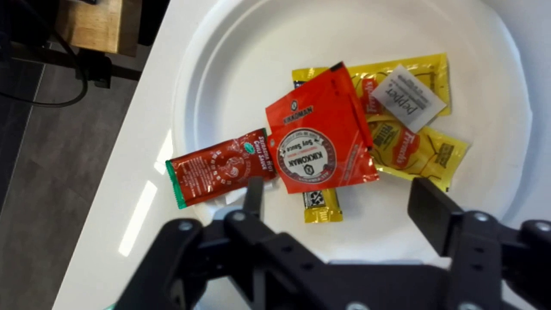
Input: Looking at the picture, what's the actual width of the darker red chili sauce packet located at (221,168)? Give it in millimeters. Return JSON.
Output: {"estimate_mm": 35}
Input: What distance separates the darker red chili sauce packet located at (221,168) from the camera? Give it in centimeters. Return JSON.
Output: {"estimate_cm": 22.8}
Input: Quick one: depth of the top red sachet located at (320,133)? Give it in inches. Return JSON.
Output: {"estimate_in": 7.2}
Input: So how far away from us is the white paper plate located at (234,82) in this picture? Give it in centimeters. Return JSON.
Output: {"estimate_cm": 23.3}
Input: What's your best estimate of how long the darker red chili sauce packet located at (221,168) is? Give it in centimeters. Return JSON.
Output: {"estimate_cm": 7.4}
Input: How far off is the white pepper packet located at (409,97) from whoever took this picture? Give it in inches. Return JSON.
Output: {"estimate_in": 7.7}
